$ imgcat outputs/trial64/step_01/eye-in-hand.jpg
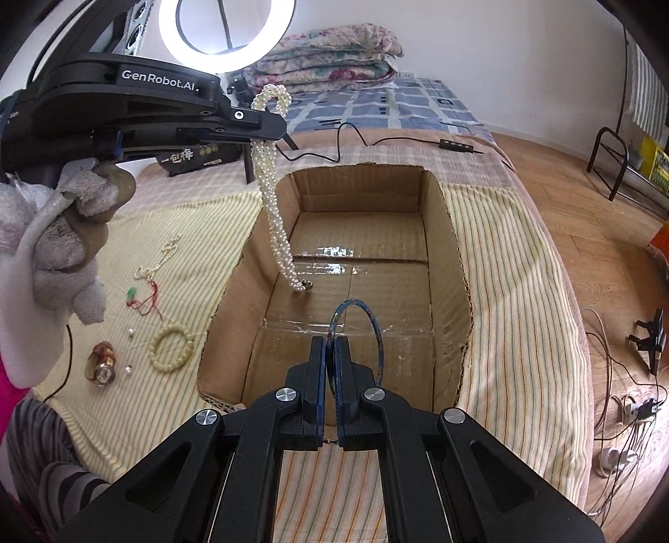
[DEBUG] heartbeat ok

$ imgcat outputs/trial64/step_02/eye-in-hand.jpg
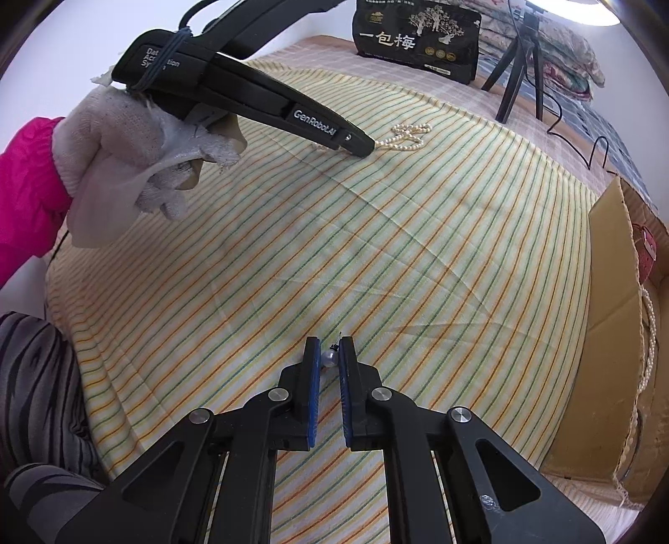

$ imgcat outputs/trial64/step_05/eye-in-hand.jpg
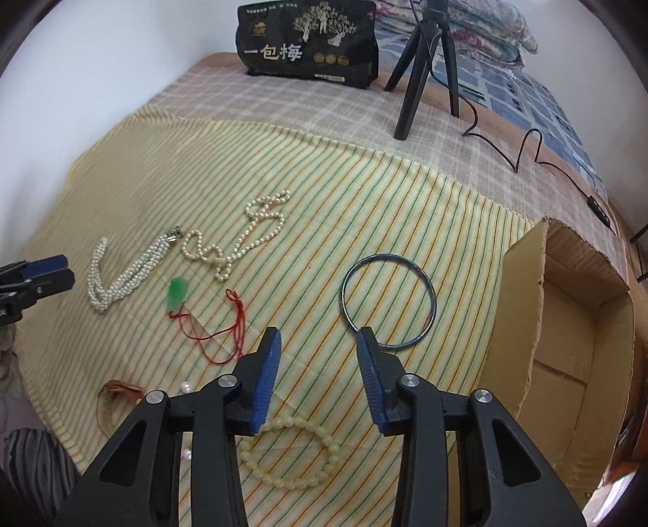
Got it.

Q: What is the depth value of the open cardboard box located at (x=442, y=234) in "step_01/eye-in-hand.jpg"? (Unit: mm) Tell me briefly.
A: Looks like 208 millimeters.
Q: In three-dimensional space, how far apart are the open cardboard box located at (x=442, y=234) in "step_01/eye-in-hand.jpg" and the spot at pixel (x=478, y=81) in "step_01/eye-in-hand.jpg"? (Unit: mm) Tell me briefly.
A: Around 1561 millimeters.
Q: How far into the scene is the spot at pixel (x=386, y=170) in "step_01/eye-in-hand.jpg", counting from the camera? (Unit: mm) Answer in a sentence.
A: It's roughly 263 millimeters from the lens.
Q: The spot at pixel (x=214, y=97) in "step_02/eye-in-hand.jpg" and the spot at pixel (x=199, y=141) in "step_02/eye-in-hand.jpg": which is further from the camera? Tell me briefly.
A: The spot at pixel (x=199, y=141) in "step_02/eye-in-hand.jpg", by depth.
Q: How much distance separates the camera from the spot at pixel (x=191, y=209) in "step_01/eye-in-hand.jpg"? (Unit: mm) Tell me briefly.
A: Roughly 399 millimeters from the viewpoint.
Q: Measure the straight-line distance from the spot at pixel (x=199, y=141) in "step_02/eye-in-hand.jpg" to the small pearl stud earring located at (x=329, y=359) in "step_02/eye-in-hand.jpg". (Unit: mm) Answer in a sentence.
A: They're about 127 millimeters apart.
